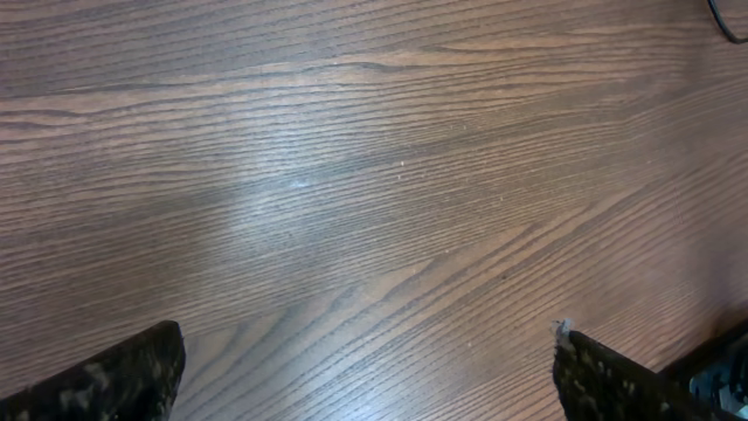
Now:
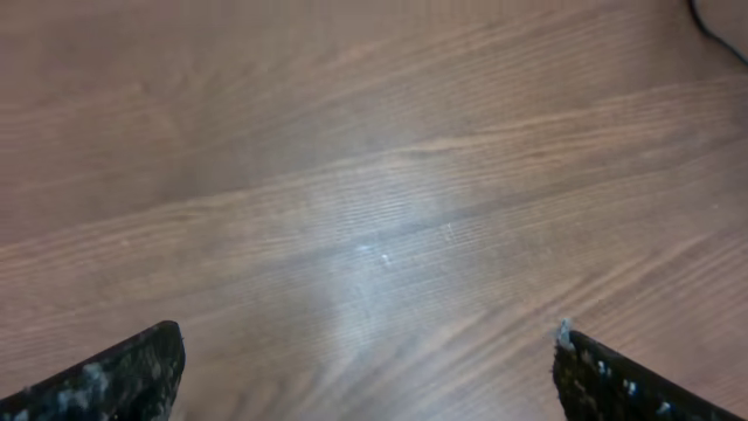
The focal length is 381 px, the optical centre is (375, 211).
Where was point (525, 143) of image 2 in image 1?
[497, 70]
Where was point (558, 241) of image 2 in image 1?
[511, 188]
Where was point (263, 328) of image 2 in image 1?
[167, 282]
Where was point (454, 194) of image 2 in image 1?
[412, 125]
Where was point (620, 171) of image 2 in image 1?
[581, 116]
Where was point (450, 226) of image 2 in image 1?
[404, 164]
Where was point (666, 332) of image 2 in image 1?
[584, 280]
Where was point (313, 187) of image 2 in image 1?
[236, 98]
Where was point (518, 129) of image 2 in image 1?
[492, 51]
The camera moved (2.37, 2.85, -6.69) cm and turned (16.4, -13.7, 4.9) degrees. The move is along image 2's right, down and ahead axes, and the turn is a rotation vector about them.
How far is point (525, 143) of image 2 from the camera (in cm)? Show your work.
Same point in image 1: (497, 70)
Lens distortion: small
With the camera's turn undone = (497, 70) rotated by (-16.4, 13.7, -4.9) degrees = (586, 163)
Shift in x = 586 − 525 = 61 px
Pixels from centre = 586 − 375 = 211 px
Depth = (focal length × move right − pixels from centre × move ahead) ÷ shift = (381 × 2.37 − 211 × (-6.69)) ÷ 61 = (902.97 − (-1411.59)) ÷ 61 = 2314.56 ÷ 61 = 37.9 cm
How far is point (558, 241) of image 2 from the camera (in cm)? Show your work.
Same point in image 1: (511, 188)
Lens distortion: small
With the camera's turn undone = (511, 188) rotated by (-16.4, 13.7, -4.9) degrees = (633, 285)
Shift in x = 633 − 558 = 75 px
Pixels from centre = 633 − 375 = 258 px
Depth = (focal length × move right − pixels from centre × move ahead) ÷ shift = (381 × 2.37 − 258 × (-6.69)) ÷ 75 = (902.97 − (-1726.02)) ÷ 75 = 2628.99 ÷ 75 = 35.1 cm
